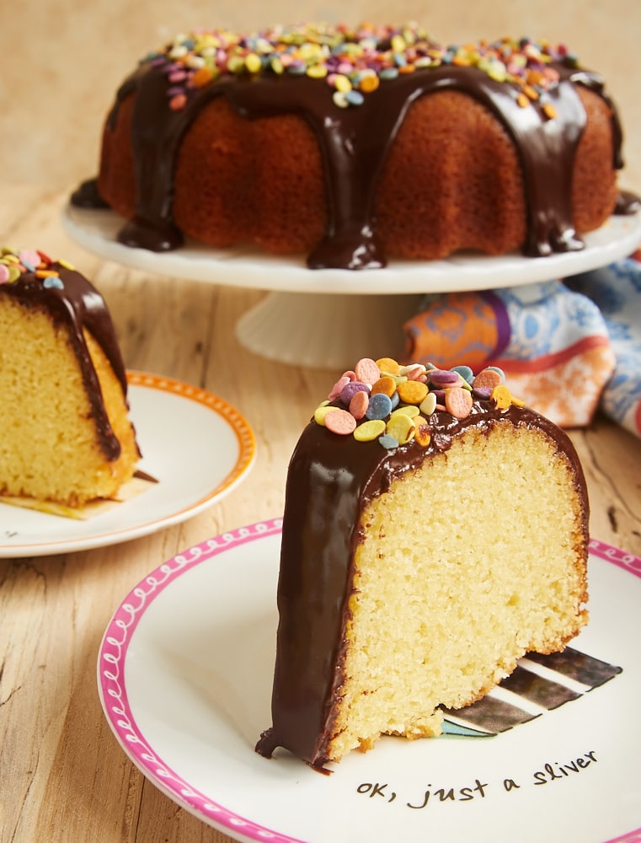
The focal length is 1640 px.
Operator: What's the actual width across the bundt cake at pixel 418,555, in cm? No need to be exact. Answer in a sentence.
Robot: A grasp on the bundt cake at pixel 418,555 requires a jaw opening of about 7 cm.
